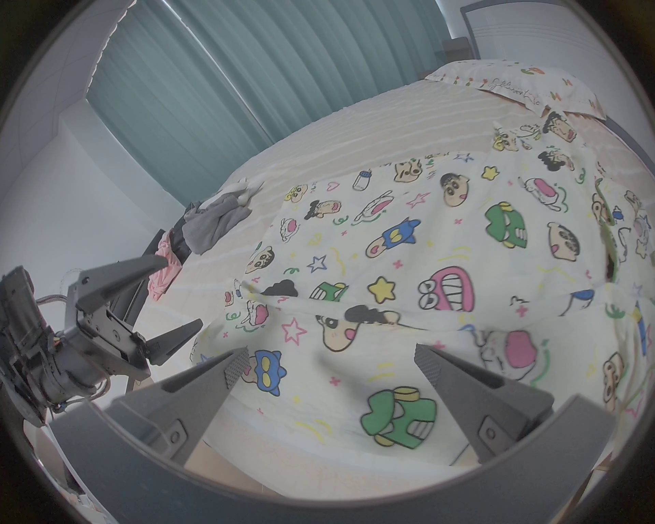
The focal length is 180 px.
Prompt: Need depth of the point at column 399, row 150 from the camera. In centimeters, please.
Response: 27.0 cm

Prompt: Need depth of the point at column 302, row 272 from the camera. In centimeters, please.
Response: 20.5 cm

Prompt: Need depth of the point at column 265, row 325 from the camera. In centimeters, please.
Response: 17.4 cm

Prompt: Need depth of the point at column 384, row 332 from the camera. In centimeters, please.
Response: 11.0 cm

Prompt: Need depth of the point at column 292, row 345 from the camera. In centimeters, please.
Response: 14.9 cm

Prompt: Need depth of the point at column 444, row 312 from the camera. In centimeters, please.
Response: 10.6 cm

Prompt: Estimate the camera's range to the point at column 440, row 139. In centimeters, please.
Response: 23.7 cm

